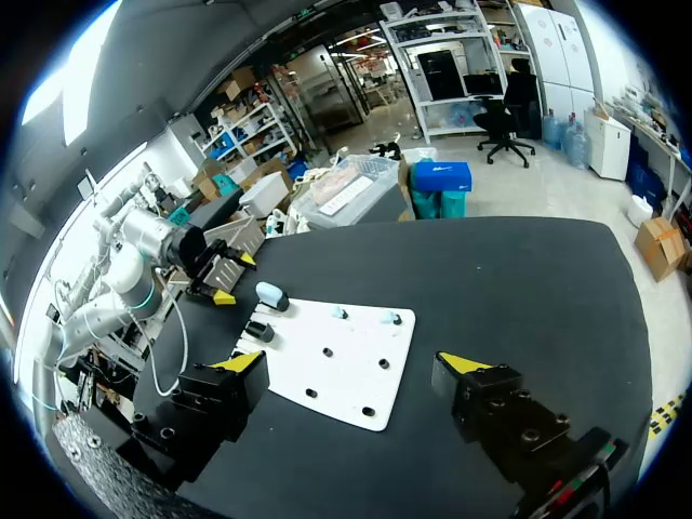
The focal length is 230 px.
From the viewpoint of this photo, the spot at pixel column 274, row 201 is 1.76 m away.
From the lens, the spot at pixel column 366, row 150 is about 3.11 m away.
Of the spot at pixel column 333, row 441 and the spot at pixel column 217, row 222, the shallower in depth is the spot at pixel column 333, row 441.
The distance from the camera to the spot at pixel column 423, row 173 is 1.15 m.
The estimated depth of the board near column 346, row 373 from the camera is 0.26 m.
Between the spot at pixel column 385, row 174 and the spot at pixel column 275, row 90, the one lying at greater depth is the spot at pixel column 275, row 90.
